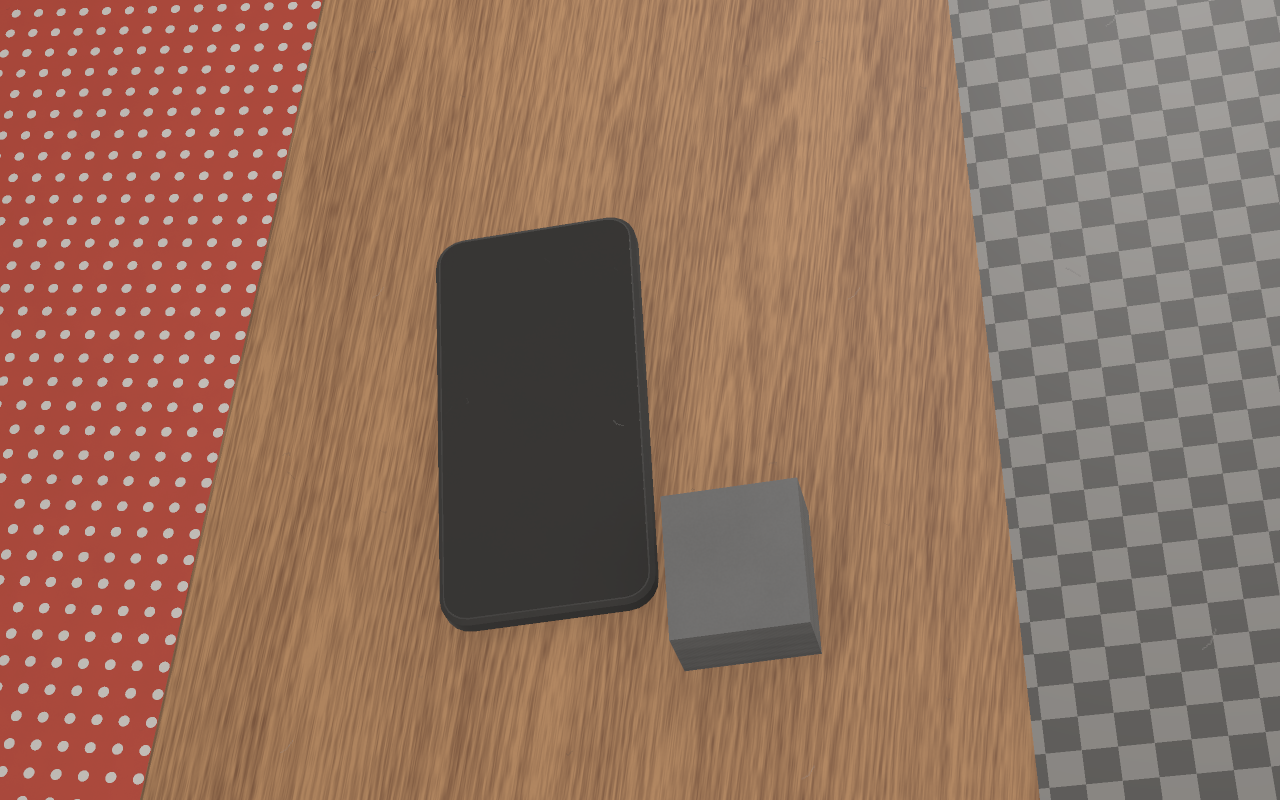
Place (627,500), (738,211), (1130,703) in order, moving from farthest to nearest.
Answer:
(738,211) > (627,500) > (1130,703)

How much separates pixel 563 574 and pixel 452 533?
42mm

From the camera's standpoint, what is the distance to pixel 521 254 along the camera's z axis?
0.830 meters

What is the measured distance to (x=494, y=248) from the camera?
2.735 ft

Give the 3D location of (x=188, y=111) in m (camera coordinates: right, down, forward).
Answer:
(-0.322, -0.206, 1.713)

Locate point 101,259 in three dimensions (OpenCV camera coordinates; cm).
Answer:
(-37.4, -9.8, 166.5)

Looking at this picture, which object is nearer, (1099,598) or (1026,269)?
(1099,598)

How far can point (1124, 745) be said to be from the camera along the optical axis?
2.324ft

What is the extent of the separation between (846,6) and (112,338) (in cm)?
88.7

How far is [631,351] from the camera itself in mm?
802

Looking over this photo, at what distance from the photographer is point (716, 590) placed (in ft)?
2.411

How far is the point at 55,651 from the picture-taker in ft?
4.994

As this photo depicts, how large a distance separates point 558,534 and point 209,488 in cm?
82.2

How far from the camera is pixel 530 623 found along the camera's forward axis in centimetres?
76.8

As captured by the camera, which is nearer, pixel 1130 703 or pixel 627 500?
pixel 1130 703

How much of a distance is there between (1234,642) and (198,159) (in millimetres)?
1116

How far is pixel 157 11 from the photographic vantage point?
1765mm
